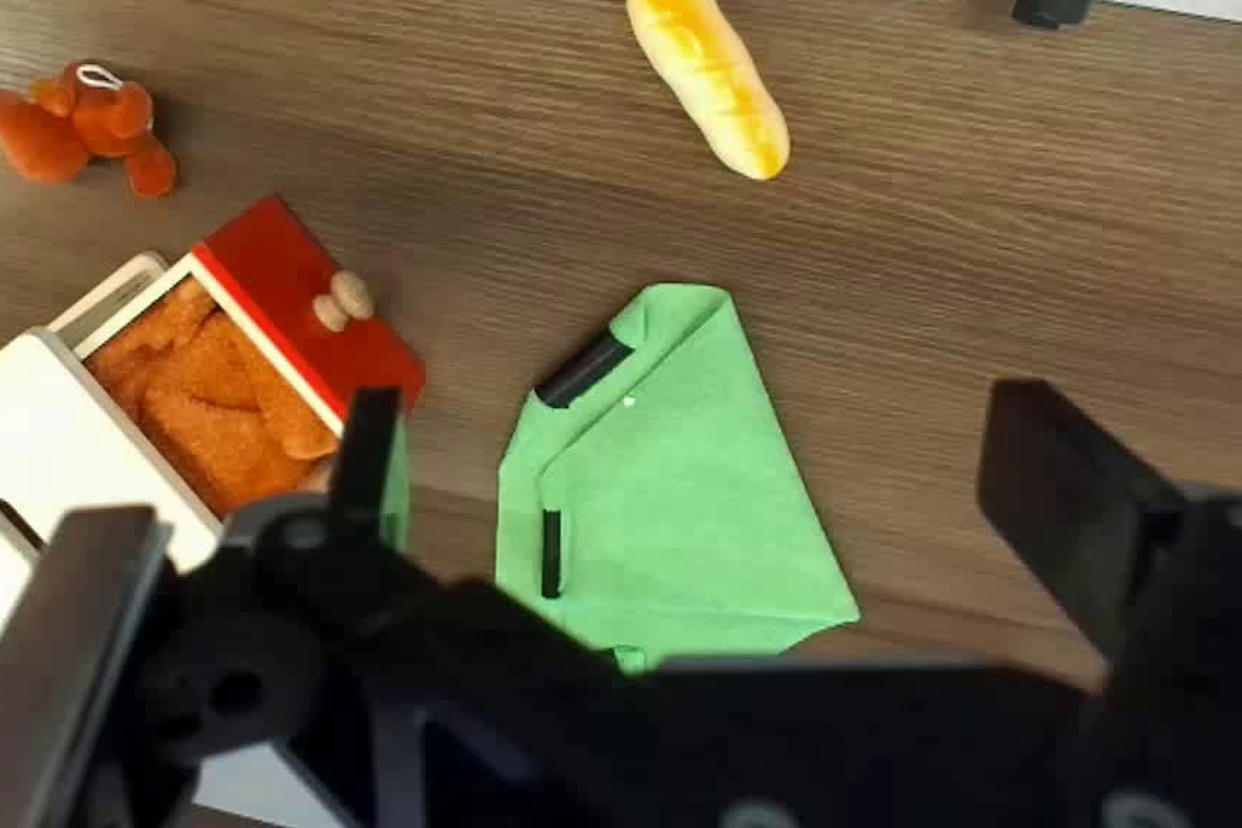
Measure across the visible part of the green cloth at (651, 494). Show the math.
True size ≈ 15.6 cm
Endpoints: (495, 559), (786, 440)
Apparent size = √((786 − 495)² + (559 − 440)²) = 314 px
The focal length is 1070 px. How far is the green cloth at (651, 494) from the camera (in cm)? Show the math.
Distance from the camera = focal length × true size ÷ apparent size = 1070 × 15.6 ÷ 314 = 53.2 cm
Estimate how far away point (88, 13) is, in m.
0.481
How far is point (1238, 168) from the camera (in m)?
0.420
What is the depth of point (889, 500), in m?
0.496
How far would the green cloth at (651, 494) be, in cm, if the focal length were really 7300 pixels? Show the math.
Distance from the camera = focal length × true size ÷ apparent size = 7300 × 15.6 ÷ 314 = 362.7 cm
